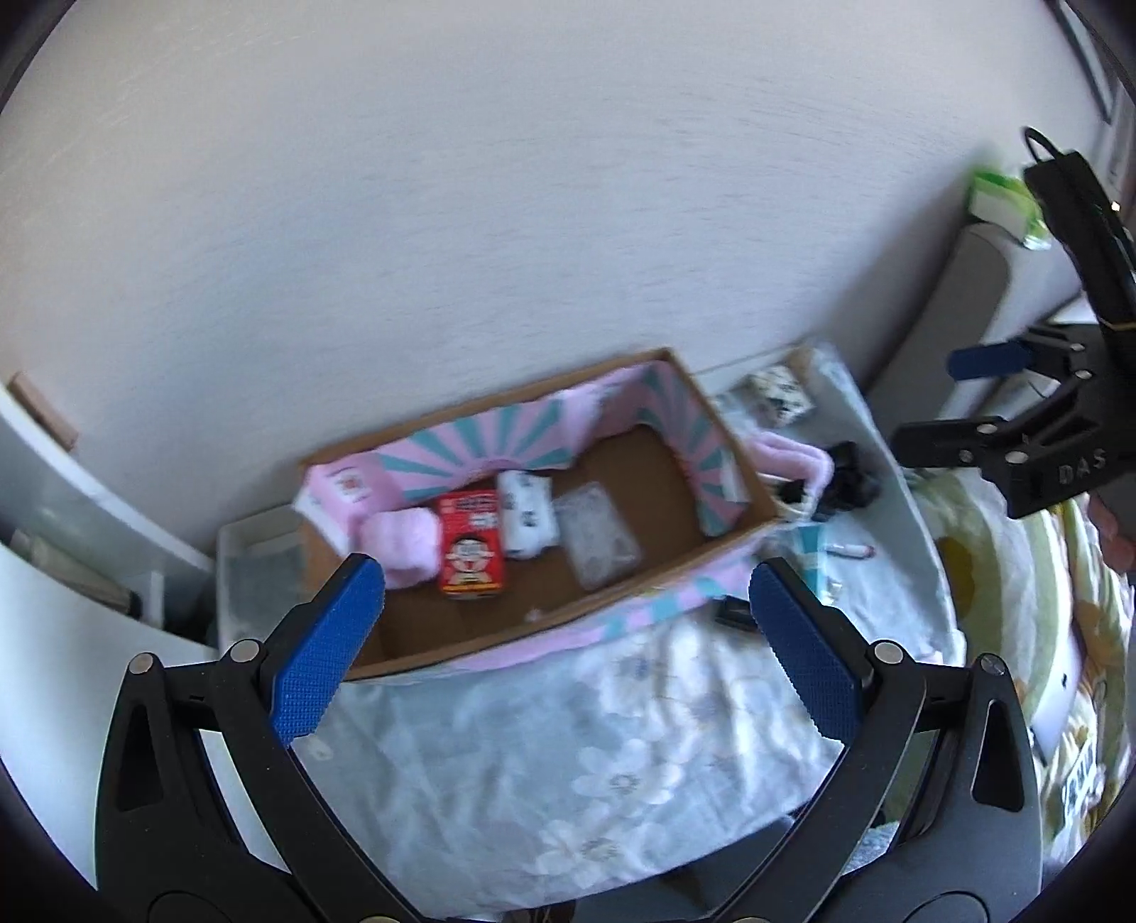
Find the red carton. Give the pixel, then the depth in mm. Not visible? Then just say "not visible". (471, 551), 345 millimetres
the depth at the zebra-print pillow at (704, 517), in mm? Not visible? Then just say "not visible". not visible
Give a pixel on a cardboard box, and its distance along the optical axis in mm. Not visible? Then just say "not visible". (569, 625), 262 millimetres
